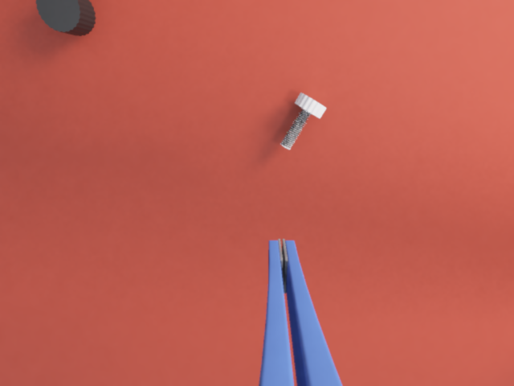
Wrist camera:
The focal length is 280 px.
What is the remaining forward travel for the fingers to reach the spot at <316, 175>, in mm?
Something like 89 mm.
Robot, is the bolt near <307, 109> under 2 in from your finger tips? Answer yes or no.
No.
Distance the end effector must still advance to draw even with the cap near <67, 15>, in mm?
About 79 mm, forward only.
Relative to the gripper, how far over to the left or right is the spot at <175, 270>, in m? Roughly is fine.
My estimate is 0.08 m left.
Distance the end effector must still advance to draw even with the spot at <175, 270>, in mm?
The spot at <175, 270> is 87 mm ahead.
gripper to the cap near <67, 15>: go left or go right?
Left, judging by the image.
